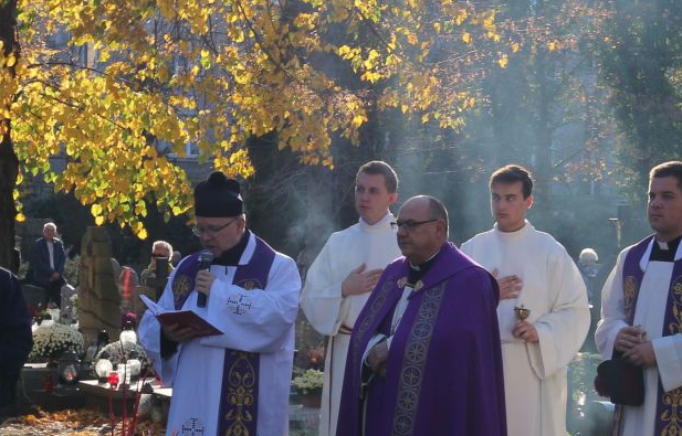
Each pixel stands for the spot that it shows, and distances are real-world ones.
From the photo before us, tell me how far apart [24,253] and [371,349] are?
2530 cm

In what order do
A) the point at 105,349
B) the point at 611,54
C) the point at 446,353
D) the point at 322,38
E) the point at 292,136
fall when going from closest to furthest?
the point at 446,353
the point at 292,136
the point at 105,349
the point at 322,38
the point at 611,54

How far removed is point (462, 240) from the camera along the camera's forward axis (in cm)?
2725

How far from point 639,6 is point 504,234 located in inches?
785

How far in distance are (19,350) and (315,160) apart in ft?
22.7

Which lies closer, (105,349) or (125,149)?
(125,149)

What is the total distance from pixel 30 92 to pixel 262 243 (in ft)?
16.7

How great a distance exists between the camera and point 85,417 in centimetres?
1295

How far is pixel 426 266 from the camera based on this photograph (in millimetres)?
6008

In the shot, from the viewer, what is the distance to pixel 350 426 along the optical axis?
5945 mm

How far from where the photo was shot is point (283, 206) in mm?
21016

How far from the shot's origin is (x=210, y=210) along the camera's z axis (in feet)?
21.2

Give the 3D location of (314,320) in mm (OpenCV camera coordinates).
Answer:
(-162, 626, 7699)

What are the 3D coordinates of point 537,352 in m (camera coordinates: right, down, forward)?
(1.13, 0.78, 7.27)

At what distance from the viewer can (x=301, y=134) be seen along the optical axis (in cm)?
1096

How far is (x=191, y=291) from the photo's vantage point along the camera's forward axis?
6.69m

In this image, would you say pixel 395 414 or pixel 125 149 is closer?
pixel 395 414

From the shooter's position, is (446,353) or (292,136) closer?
(446,353)

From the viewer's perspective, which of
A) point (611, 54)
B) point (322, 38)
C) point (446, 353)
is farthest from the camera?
point (611, 54)

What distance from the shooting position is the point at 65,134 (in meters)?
10.8

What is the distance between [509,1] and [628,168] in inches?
206

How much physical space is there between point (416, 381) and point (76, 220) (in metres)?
26.7

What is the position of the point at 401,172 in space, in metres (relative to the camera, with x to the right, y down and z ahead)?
(1.18, -0.88, 24.58)
